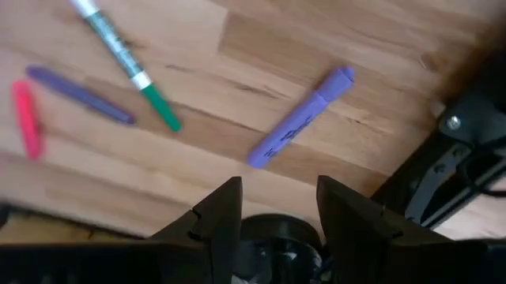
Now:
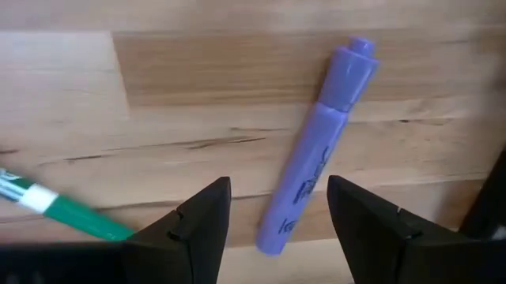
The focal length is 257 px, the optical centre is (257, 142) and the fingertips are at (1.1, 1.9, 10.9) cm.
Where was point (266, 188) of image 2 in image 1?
[266, 128]
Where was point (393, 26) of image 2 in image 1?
[370, 67]
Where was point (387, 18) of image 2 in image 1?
[368, 62]
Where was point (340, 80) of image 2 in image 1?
[331, 84]
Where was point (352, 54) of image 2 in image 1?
[341, 73]
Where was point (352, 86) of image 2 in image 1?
[336, 89]
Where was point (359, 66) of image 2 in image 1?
[343, 81]
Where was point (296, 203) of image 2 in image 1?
[282, 140]
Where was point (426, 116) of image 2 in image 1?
[369, 123]
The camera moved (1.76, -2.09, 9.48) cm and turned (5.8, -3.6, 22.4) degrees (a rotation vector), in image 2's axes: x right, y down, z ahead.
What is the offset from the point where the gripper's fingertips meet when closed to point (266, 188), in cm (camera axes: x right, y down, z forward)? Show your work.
In image 1: (266, 128)
Lens distortion: small
Corrected for the turn = (266, 128) rotated by (-5.8, 3.6, -22.4) degrees = (281, 148)
Disparity in y = 148 − 188 = -40 px
Pixels from centre = 148 − 142 = 6 px
Depth = (focal length × move down − pixels from centre × move ahead) ÷ disparity = (257 × (-2.09) − 6 × 9.48) ÷ (-40) = (-537.13 − 56.88) ÷ (-40) = -594.01 ÷ (-40) = 14.9 cm
Right of the camera = (x − centre x) × depth ÷ focal length = (266 − 257) × 14.9 ÷ 257 = 0.5 cm
Down from the camera = (y − centre y) × depth ÷ focal length = (188 − 142) × 14.9 ÷ 257 = 2.7 cm
Offset = (right, down, depth) − fingertips = (0.5, 2.7, 14.9) − (1.1, 1.9, 10.9) = (-0.6, 0.8, 4.0) cm
Between the fingers? no
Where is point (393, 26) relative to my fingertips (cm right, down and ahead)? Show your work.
In image 1: (370, 67)
Lens distortion: small
Corrected for the turn = (370, 67) rotated by (-5.8, 3.6, -22.4) degrees = (353, 53)
Disparity in x = 353 − 393 = -40 px
Pixels from centre = 353 − 257 = 96 px
Depth = (focal length × move right − pixels from centre × move ahead) ÷ disparity = (257 × 1.76 − 96 × 9.48) ÷ (-40) = (452.32 − 910.08) ÷ (-40) = -457.76 ÷ (-40) = 11.4 cm
Right of the camera = (x − centre x) × depth ÷ focal length = (393 − 257) × 11.4 ÷ 257 = 6.0 cm
Down from the camera = (y − centre y) × depth ÷ focal length = (26 − 142) × 11.4 ÷ 257 = -5.1 cm
Offset = (right, down, depth) − fingertips = (6.0, -5.1, 11.4) − (1.1, 1.9, 10.9) = (4.9, -7.0, 0.5) cm
Between the fingers? no
